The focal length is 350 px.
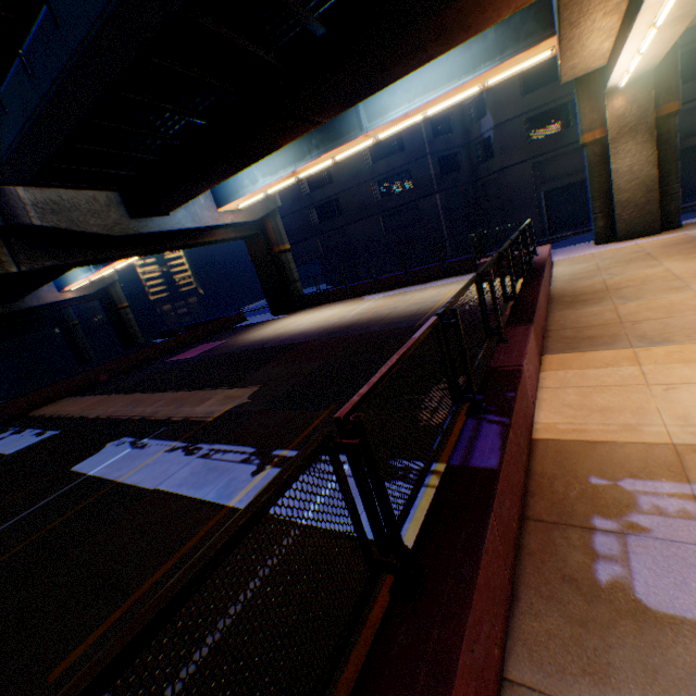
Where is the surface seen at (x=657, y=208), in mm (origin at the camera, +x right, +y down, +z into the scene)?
(13141, -5936, 14781)

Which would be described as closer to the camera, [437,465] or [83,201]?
[437,465]

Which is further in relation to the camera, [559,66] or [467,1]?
[559,66]

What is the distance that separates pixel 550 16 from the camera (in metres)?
11.1

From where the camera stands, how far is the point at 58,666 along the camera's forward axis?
3.65 metres

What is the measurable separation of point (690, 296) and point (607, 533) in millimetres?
7627

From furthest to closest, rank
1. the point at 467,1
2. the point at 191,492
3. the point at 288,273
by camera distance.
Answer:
1. the point at 288,273
2. the point at 467,1
3. the point at 191,492

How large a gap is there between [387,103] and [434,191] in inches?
639

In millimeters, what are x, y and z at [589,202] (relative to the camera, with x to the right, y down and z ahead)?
(11288, -6773, 16234)

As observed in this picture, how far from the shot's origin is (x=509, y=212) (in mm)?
27219

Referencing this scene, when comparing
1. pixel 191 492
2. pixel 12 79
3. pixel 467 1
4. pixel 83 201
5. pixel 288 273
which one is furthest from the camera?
pixel 288 273

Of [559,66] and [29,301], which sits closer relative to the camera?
[559,66]

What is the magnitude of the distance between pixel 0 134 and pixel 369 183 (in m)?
24.9

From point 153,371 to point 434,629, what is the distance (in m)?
21.1

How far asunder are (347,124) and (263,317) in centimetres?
1766

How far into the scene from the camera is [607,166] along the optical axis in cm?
1535

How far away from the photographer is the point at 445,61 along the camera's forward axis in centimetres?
1291

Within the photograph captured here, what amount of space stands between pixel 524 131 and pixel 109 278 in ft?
141

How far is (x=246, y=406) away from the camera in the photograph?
9617 millimetres

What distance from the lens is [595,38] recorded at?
1010 cm

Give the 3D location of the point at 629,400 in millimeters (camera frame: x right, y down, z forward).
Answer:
(4067, 763, 5035)

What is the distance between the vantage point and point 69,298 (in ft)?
119

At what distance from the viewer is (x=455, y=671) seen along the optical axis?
185cm
